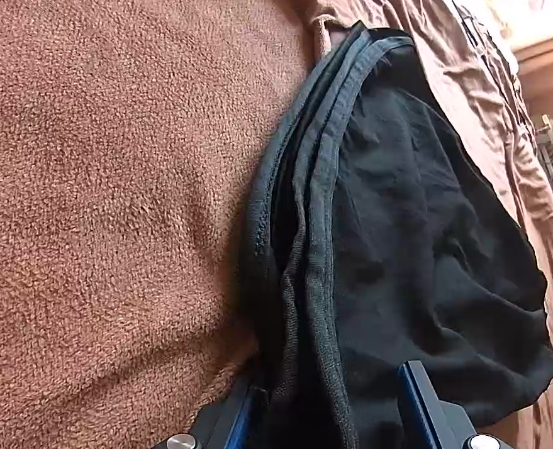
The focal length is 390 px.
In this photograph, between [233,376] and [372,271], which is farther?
[372,271]

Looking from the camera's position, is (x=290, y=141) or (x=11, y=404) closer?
(x=11, y=404)

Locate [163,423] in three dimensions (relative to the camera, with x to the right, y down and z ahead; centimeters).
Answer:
(-3.1, 5.0, 8.9)

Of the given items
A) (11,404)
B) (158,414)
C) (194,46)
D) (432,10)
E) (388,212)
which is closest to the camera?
(11,404)

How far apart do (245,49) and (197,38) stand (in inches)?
1.14

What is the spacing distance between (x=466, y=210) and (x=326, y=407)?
0.188 meters

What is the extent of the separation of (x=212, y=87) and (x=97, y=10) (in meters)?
0.057

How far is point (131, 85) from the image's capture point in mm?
118

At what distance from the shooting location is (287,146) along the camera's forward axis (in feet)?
0.497

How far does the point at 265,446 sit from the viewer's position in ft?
0.321

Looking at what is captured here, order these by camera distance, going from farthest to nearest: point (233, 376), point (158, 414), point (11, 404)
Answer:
1. point (233, 376)
2. point (158, 414)
3. point (11, 404)

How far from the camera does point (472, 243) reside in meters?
0.233

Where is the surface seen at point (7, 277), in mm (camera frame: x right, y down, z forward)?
(-64, 10, 75)

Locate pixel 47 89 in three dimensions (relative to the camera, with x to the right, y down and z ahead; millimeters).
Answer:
(-68, -41, 95)

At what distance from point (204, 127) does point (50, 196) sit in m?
0.063

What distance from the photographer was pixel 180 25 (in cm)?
14.3

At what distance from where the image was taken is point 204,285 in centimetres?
11.5

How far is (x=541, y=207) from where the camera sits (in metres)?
0.678

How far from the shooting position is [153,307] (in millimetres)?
100

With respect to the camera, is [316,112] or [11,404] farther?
[316,112]

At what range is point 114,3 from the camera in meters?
0.121

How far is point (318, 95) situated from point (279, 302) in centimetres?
10.0

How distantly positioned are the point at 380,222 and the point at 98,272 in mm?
125
